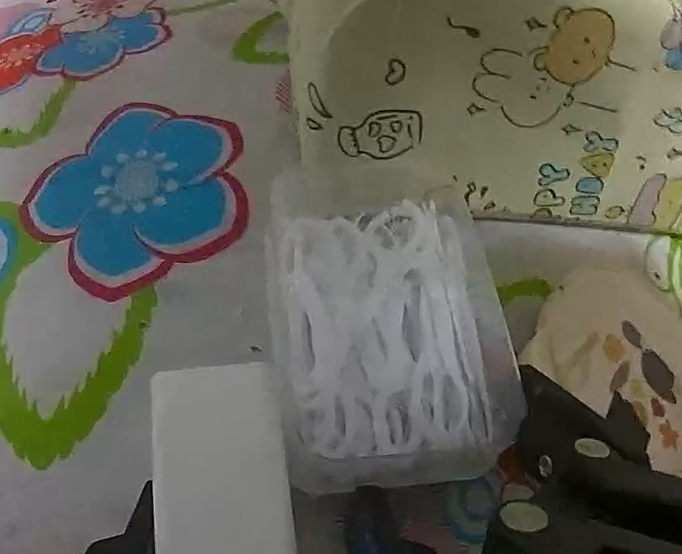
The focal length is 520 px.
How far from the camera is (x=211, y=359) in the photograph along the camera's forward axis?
0.461 ft

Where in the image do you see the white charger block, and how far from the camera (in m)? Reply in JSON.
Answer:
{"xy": [222, 477], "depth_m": 0.086}

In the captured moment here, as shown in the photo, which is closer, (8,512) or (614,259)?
(8,512)

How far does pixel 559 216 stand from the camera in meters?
0.182

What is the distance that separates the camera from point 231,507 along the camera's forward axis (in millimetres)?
83

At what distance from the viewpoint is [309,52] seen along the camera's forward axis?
0.129 m

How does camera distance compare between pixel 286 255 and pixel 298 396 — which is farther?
pixel 286 255

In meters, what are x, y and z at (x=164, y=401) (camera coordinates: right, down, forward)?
(-0.034, 0.024, 0.093)

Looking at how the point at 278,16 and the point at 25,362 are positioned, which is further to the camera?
the point at 278,16

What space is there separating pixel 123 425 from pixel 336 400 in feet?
0.193

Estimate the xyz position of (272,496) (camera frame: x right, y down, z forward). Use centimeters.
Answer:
(-1.1, 3.8, 8.5)

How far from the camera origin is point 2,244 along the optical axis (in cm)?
15.7

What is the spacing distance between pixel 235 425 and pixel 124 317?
0.072 meters

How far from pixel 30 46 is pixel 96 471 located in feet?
0.817

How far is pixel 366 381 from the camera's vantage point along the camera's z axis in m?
0.119

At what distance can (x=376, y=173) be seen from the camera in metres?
0.151

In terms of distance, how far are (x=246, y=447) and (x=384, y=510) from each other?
34mm

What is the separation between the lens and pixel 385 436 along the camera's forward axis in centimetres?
11.3
